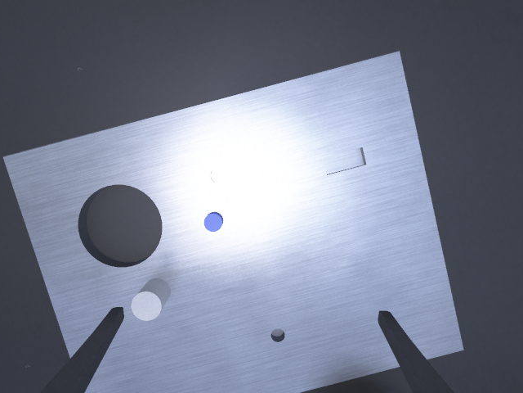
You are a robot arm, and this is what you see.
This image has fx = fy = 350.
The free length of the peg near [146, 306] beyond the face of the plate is 1.9 cm.
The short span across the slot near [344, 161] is 0.9 cm.
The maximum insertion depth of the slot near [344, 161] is 0.4 cm.
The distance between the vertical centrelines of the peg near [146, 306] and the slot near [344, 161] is 12.0 cm.
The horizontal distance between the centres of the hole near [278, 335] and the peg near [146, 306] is 6.9 cm.
